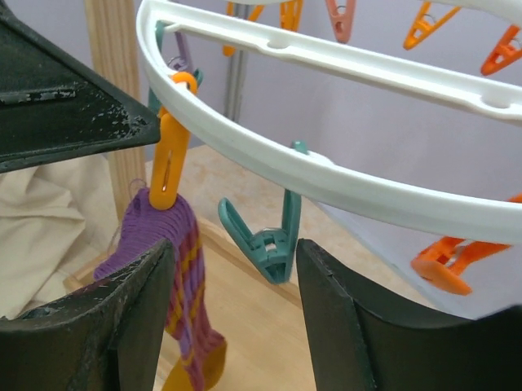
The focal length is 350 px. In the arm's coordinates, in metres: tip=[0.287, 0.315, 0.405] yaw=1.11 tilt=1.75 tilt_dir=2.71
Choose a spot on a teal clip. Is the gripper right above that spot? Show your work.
Teal clip: pixel (271, 240)
Spot straight below the gripper: (237, 246)
Offset right in the image ≈ 0.014 m
Offset up in the image ≈ 0.004 m
Image right, in the arm's axes = (cos(yaw), sin(yaw)) = (cos(1.11), sin(1.11)) = (0.445, 0.896)
Image up, in the arm's axes = (-sin(yaw), cos(yaw)) = (-0.896, 0.445)
Move = offset right × image right + offset up × image up = 0.014 × (0.445, 0.896) + 0.004 × (-0.896, 0.445) = (0.003, 0.014) m
Target = tip + move = (0.287, 0.315) + (0.003, 0.014) = (0.290, 0.329) m
Length of the move = √(0.003² + 0.014²) = 0.014 m
Lined up (within 0.02 m)? 0.014 < 0.02, so yes
